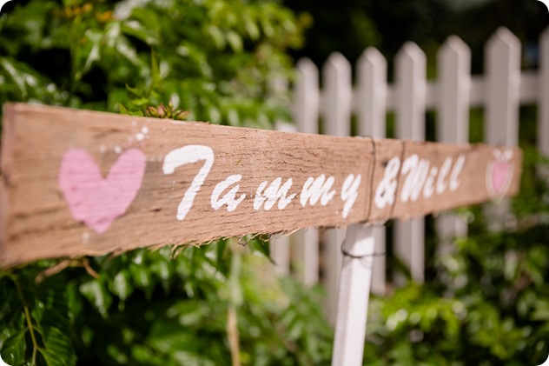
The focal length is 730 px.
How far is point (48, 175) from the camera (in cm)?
59.6
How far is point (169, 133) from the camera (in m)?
0.635
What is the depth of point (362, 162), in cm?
76.9
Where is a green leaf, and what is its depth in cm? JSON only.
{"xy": [155, 70], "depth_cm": 79.3}
